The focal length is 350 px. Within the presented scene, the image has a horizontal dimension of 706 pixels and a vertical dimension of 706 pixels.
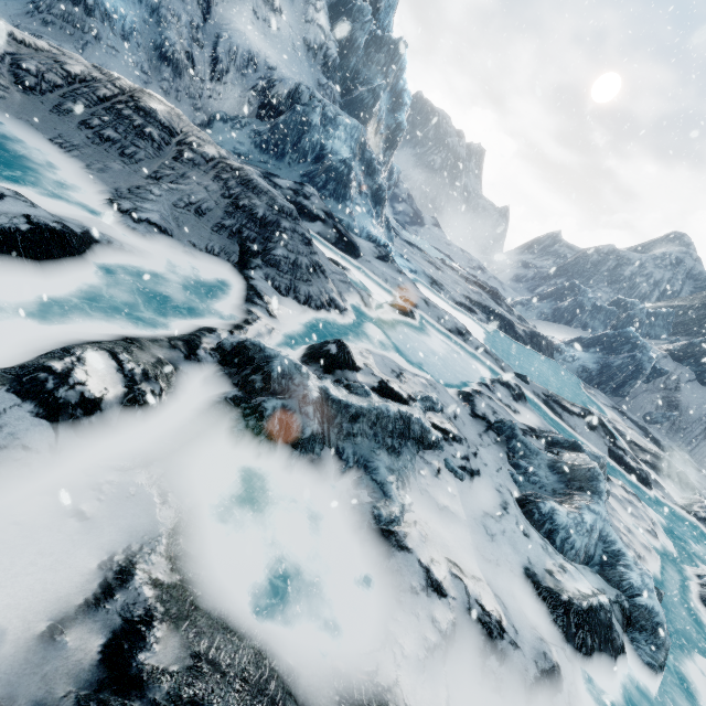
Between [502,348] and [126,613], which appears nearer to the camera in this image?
[126,613]

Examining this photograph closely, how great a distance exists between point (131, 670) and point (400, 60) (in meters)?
45.1

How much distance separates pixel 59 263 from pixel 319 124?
20307mm

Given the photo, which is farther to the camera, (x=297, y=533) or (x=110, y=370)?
(x=297, y=533)

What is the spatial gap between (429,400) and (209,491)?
4972 mm

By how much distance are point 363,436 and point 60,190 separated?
23.5 ft

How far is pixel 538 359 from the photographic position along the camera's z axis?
28062 millimetres

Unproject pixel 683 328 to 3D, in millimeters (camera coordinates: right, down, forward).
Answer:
(42527, -3195, 45438)

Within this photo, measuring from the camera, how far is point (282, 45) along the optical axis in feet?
86.2

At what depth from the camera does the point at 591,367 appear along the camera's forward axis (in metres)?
32.0

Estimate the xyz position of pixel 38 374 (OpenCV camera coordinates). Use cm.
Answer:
(-280, 19, 313)

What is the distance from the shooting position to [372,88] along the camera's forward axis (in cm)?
3225

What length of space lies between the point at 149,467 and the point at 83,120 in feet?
30.1

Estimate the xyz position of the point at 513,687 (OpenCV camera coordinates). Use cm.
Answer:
(172, 358, 378)

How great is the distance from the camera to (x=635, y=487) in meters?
13.7

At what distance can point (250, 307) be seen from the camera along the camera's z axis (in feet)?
22.1

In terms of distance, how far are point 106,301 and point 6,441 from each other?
286 centimetres

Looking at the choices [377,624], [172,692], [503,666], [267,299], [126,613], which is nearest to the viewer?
[172,692]

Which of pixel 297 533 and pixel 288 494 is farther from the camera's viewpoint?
pixel 288 494

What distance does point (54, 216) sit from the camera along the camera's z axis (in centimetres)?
510

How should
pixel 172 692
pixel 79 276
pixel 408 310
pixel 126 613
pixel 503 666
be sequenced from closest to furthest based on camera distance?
pixel 172 692, pixel 126 613, pixel 503 666, pixel 79 276, pixel 408 310

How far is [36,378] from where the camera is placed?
3.11 metres

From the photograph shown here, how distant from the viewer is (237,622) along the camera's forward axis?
2.81 metres
